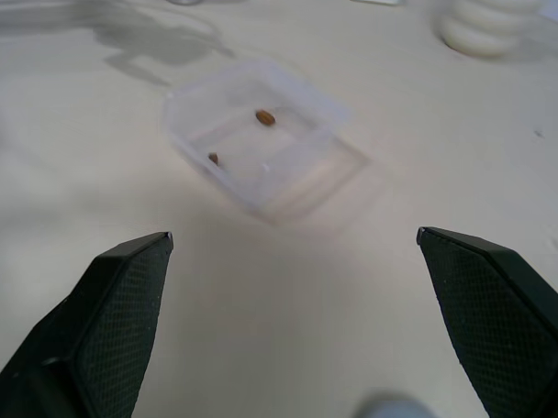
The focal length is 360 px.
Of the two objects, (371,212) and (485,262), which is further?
(371,212)

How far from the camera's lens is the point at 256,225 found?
259 mm

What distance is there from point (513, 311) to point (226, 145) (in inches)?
10.47

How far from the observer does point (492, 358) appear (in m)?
0.07

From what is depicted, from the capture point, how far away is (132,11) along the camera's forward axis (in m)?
0.43

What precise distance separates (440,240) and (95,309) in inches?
3.17

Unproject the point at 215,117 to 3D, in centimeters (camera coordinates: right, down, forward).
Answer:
(-5.8, -8.3, 32.9)

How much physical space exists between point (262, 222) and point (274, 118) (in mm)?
118

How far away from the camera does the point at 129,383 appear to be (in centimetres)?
7.1

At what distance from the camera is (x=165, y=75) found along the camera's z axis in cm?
36.0

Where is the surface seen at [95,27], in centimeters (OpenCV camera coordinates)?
(-20.6, -20.5, 40.3)

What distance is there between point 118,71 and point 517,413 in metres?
0.39

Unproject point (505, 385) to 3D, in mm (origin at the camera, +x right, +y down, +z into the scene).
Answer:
(42, 33, 68)

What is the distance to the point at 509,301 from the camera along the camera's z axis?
0.07 m

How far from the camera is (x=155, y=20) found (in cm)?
42.9

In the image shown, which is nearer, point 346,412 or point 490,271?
point 490,271

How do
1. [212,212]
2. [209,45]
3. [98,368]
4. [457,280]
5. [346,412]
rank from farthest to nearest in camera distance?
[209,45], [212,212], [346,412], [457,280], [98,368]

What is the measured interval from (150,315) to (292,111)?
11.58 inches

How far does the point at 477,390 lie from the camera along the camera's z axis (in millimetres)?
77

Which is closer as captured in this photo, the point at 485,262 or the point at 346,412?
the point at 485,262

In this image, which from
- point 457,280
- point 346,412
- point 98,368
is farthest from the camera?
point 346,412

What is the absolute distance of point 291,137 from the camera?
0.33m
